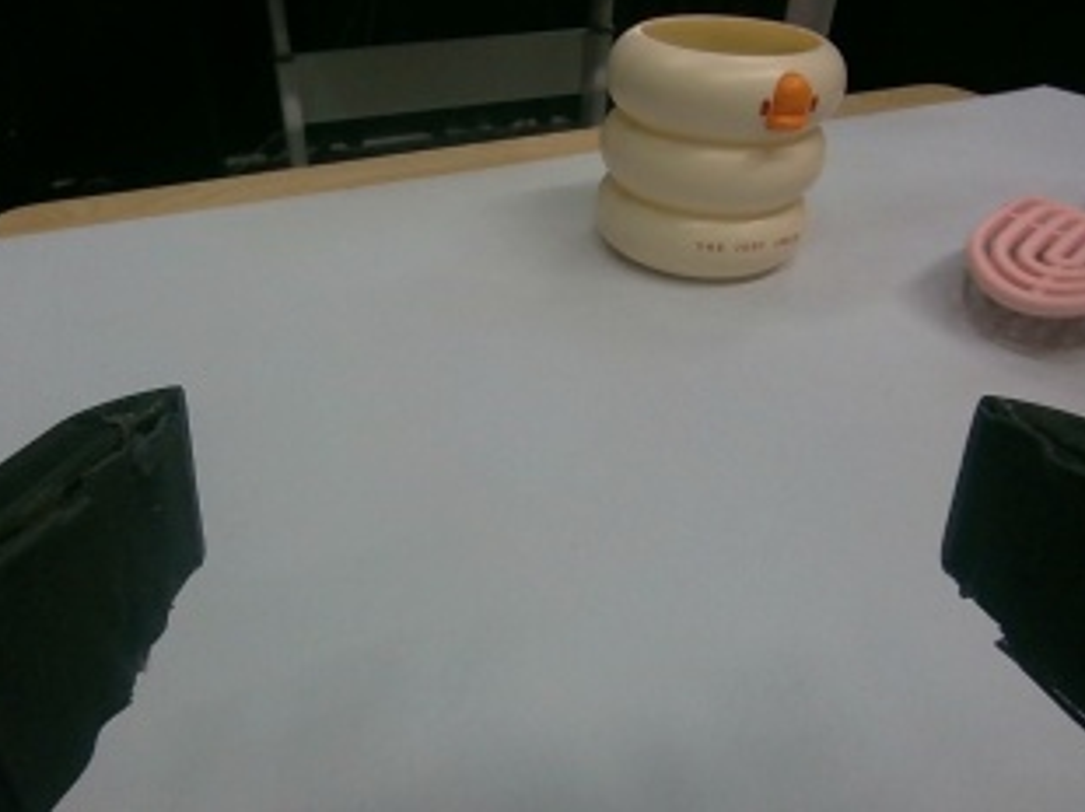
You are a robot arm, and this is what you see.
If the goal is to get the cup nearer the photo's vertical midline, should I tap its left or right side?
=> right
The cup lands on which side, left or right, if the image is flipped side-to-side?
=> left
